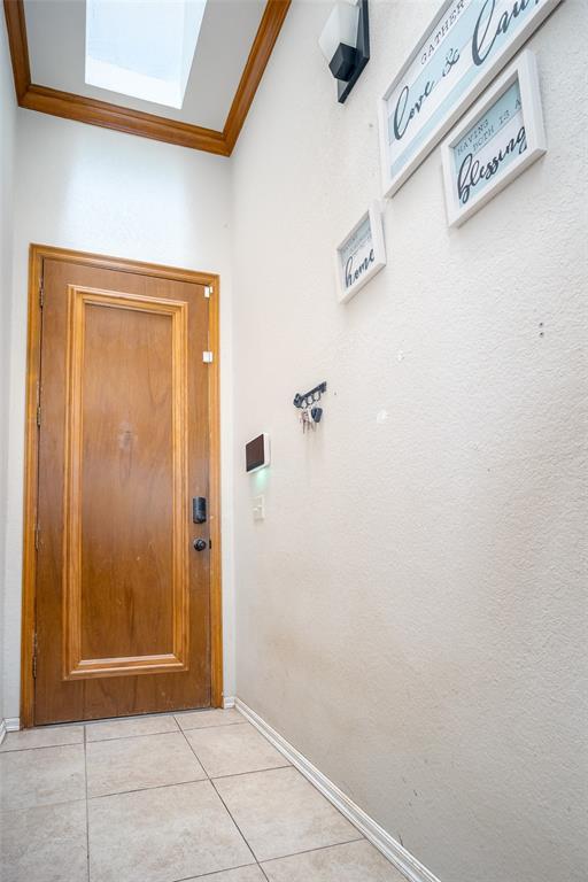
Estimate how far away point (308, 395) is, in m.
2.29
